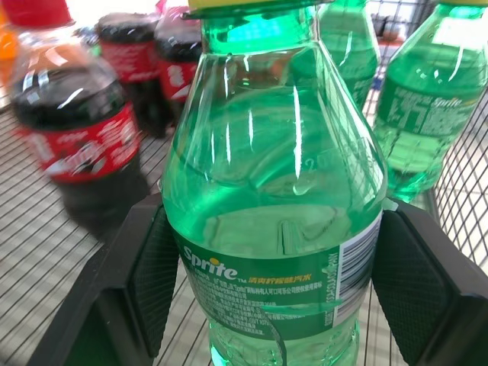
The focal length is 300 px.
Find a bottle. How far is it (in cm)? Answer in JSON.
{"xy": [287, 272], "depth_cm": 6.3}
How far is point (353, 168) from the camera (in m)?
0.07
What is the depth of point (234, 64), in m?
0.07
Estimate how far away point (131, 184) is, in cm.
21.1
